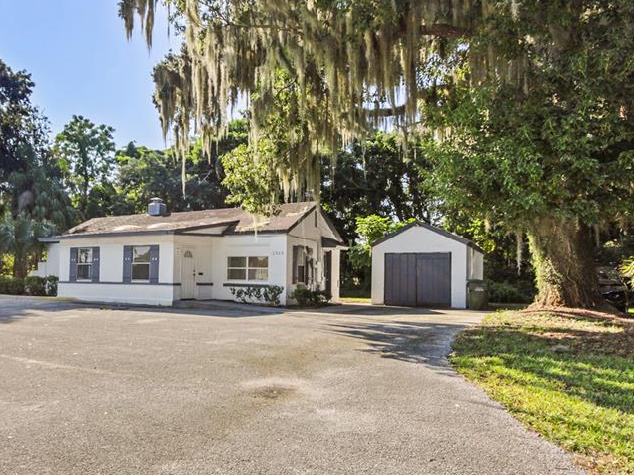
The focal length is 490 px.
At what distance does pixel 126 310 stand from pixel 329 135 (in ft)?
27.2

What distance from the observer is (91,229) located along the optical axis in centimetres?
2088

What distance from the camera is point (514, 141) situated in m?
7.69

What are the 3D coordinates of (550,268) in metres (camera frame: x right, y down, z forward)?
(6.91, 0.99, 16.00)

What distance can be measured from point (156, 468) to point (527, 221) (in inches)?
289

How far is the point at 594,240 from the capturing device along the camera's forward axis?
17.3m

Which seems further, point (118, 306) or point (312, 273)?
point (312, 273)

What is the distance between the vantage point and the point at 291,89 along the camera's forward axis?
11.9m

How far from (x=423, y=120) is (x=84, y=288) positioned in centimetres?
1441

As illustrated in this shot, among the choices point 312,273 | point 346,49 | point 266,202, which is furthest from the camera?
point 312,273

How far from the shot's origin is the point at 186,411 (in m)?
4.34

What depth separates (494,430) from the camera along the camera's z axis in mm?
4234

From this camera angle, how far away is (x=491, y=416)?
4.62 m

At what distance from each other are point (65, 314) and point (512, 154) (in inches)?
456

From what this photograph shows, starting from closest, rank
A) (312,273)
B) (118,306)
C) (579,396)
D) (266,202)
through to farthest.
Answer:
(579,396)
(266,202)
(118,306)
(312,273)

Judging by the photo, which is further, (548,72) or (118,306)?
(118,306)

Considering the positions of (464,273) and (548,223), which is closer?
(548,223)

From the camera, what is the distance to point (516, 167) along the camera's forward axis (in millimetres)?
7576

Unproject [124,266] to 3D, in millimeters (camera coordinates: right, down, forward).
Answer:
(-7362, 1130, 17564)

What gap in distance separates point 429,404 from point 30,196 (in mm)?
26421

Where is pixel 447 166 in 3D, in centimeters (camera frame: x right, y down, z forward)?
(203, -113, 827)

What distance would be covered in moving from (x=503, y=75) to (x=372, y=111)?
3.61 metres

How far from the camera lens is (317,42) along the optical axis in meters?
9.41
